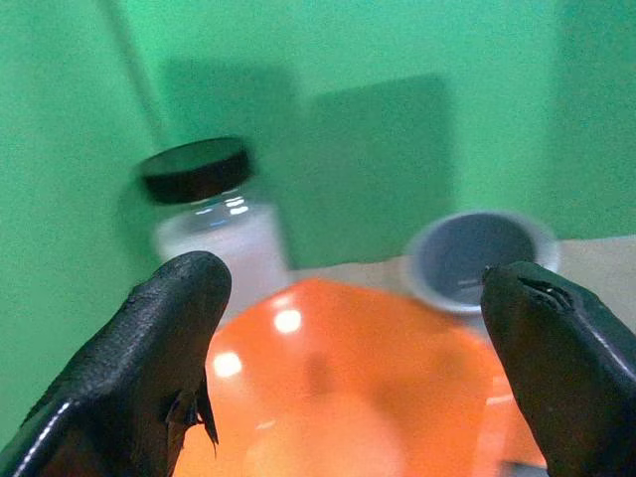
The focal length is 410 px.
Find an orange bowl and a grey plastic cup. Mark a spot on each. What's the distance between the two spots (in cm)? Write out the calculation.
Orange bowl: pixel (336, 380), depth ≈ 27.6 cm
Grey plastic cup: pixel (449, 255), depth ≈ 28.2 cm
Difference across the image ≈ 11.6 cm
Depth difference = 28.2 − 27.6 = 0.6 cm
Total distance = √(difference across the image² + depth difference²) = √(11.6² + 0.6²) = 11.6 cm
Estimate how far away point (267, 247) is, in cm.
36.6
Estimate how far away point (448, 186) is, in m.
0.387
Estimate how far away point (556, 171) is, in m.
0.369
